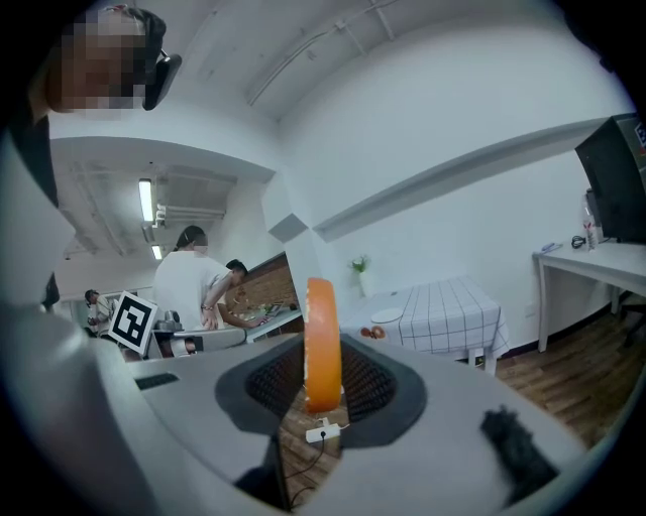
### How far apart are the spot at 248,225 and the spot at 345,269 in real space, point to point (m)? Format: JSON
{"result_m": 1.69}

### Say the depth of the spot at 401,278. Measure in m. Format: JSON
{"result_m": 1.08}

### Report the depth value at the spot at 300,231. Measure in m. Format: JSON
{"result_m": 1.41}

### Does the camera see the spot at 341,161 at a greater distance than the spot at 261,188? Format: JSON
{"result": false}

